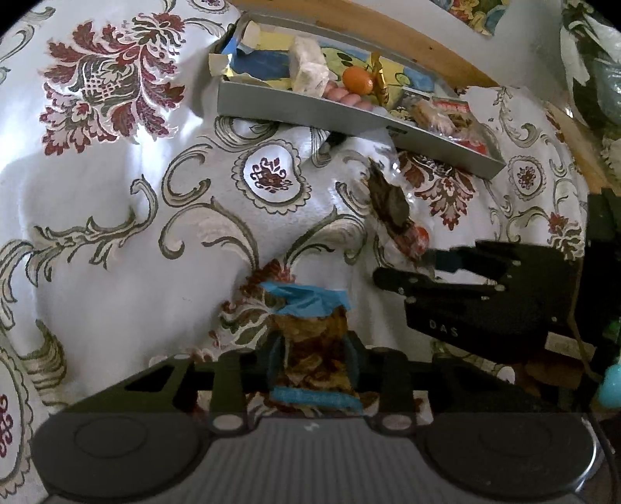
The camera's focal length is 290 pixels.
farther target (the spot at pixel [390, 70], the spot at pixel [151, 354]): The spot at pixel [390, 70]
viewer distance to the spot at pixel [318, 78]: 20.9 cm
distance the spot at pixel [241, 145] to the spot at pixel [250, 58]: 14.9 cm
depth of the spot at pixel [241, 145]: 23.0 cm
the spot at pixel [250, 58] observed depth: 26.9 cm
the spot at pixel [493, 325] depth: 12.5 cm
